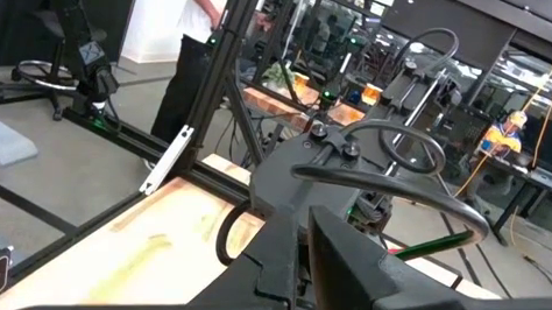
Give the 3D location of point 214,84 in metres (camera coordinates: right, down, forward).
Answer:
(-0.112, -0.128, 0.692)

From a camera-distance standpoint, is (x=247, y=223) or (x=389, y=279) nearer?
(x=389, y=279)

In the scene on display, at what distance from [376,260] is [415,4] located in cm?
436.3

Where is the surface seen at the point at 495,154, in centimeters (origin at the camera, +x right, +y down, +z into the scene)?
(222.6, -0.5, 383.8)

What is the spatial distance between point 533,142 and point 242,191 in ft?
14.722

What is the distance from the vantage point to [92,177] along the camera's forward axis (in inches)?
82.54

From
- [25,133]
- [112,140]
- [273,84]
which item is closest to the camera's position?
[112,140]

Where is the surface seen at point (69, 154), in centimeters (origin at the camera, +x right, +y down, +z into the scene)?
(-122.2, -0.3, 221.8)

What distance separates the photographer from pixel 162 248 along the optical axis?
0.547m

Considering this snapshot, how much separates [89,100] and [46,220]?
117.0 cm

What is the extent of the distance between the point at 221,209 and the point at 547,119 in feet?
14.979

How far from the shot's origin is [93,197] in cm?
195.0

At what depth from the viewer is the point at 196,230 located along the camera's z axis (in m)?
0.623

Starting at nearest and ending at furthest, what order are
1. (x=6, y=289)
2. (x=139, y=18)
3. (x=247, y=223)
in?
(x=6, y=289) < (x=247, y=223) < (x=139, y=18)

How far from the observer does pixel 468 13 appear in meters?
3.877

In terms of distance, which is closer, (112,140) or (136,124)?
(112,140)

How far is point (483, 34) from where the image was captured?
3.922 m

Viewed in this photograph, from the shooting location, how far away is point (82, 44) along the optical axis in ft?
2.198

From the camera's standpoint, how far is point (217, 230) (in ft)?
2.122

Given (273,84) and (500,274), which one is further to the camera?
(500,274)

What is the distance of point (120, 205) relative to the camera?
23.55 inches

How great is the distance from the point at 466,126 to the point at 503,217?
3.779ft

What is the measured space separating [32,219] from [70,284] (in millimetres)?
1473
